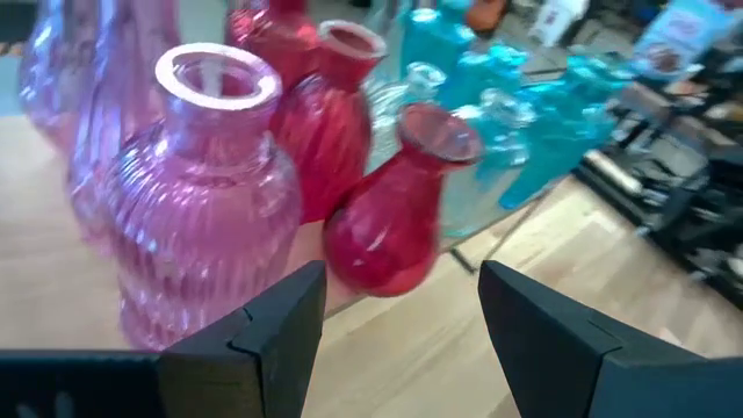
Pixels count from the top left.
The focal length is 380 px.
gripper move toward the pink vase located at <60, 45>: Left: 14.5 cm / up: 6.8 cm / forward: 7.8 cm.
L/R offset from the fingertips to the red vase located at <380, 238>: Left: 0.7 cm.
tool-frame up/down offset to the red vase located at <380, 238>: Down: 2.3 cm.
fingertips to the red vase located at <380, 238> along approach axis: 8.1 cm.
